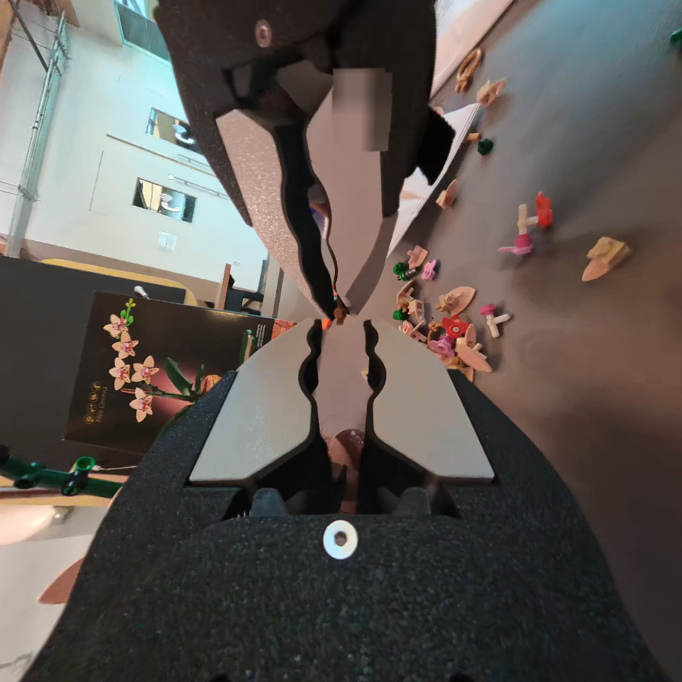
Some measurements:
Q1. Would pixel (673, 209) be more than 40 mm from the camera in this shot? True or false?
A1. true

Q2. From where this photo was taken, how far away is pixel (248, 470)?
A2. Roughly 65 mm from the viewpoint.

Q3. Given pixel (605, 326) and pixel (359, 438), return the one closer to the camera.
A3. Pretty sure it's pixel (605, 326).

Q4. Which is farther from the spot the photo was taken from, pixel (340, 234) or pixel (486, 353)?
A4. Pixel (486, 353) is the farther one.

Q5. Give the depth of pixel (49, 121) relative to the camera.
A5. Depth: 3577 mm.

